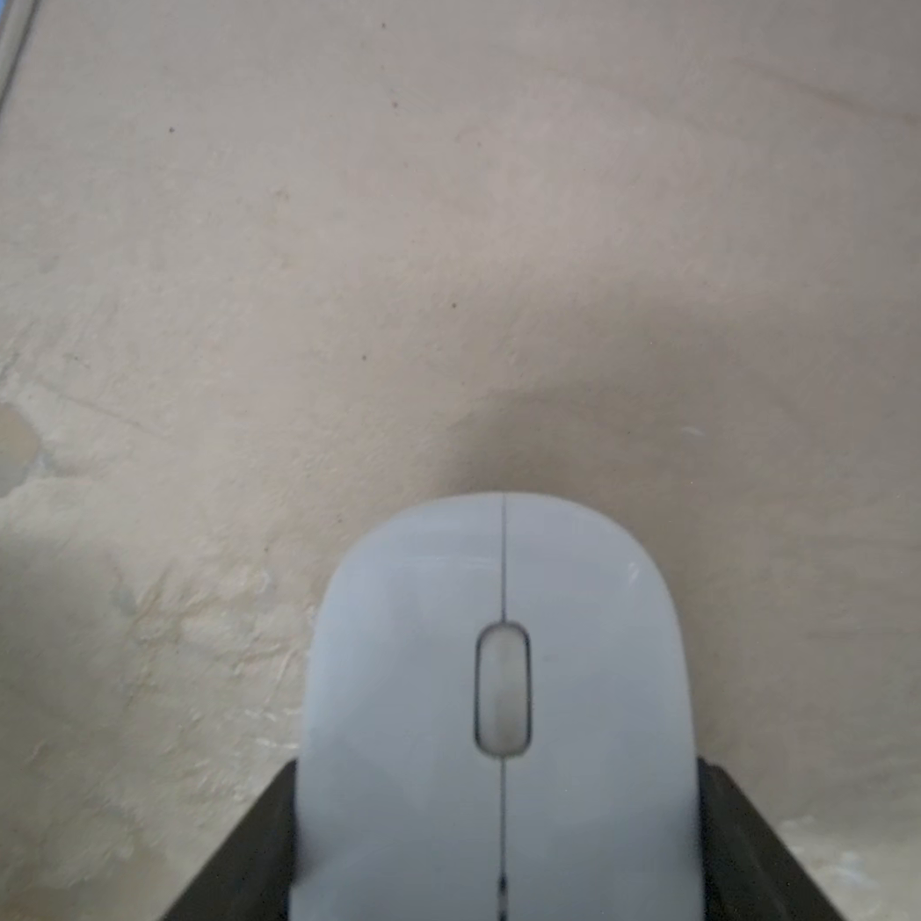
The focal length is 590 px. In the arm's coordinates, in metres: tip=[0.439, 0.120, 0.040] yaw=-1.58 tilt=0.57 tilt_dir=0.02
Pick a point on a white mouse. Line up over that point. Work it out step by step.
White mouse: at (501, 860)
Going straight down, the gripper lands at: (510, 803)
Error right in the image ≈ -0.001 m
Error up in the image ≈ 0.002 m
Image right, in the arm's axes = (cos(yaw), sin(yaw)) = (cos(-1.58), sin(-1.58)) = (-0.009, -1.000)
Image up, in the arm's axes = (-sin(yaw), cos(yaw)) = (1.000, -0.009)
Move = error right × image right + error up × image up = -0.001 × (-0.009, -1.000) + 0.002 × (1.000, -0.009) = (0.002, 0.001) m
Target = tip + move = (0.439, 0.120) + (0.002, 0.001) = (0.441, 0.121) m
Distance to move = √(0.002² + 0.001²) = 0.002 m
Lined up already (within 0.02 m)? 0.002 < 0.02, so yes
